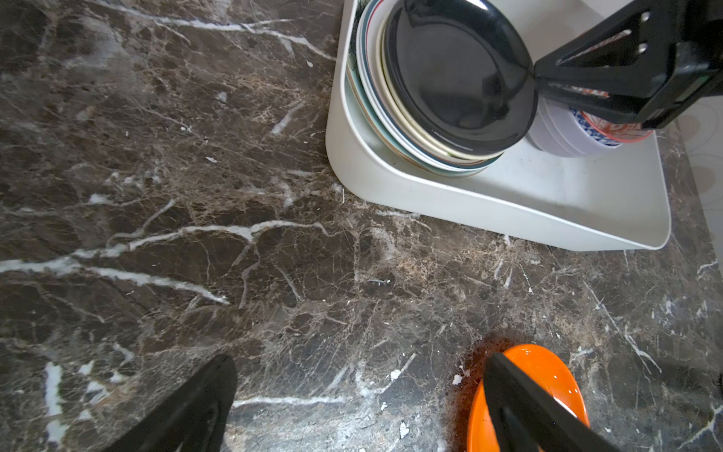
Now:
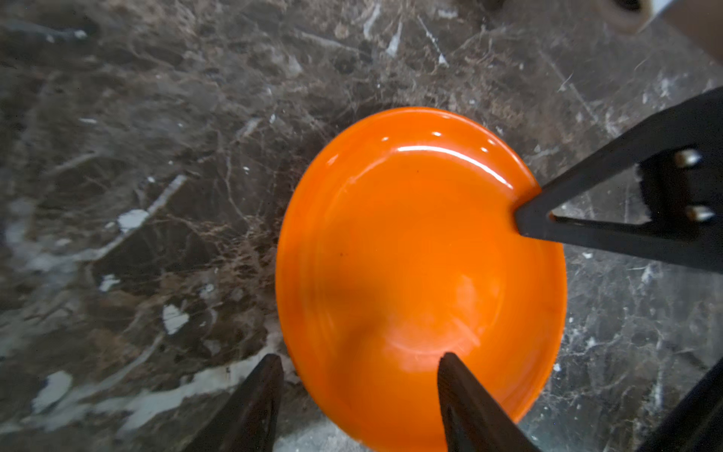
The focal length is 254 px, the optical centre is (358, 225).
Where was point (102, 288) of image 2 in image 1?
[381, 408]
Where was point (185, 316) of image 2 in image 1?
[407, 430]
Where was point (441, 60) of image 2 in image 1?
[530, 290]
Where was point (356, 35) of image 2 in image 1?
[490, 277]
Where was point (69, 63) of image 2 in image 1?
[383, 295]
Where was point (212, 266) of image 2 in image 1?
[420, 404]
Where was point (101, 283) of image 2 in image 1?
[381, 406]
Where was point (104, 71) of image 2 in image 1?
[394, 299]
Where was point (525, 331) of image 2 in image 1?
out of view
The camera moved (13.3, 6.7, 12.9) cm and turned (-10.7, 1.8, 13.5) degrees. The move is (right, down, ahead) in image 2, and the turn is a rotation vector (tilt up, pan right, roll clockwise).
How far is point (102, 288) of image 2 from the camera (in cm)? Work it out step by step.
Same point in image 1: (381, 408)
Lens distortion: small, but non-square pixels can throw off triangulation
Depth ≈ 9.4 cm
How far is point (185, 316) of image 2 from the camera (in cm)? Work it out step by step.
Same point in image 1: (407, 430)
Lens distortion: small, but non-square pixels can throw off triangulation
Depth ≈ 10.2 cm
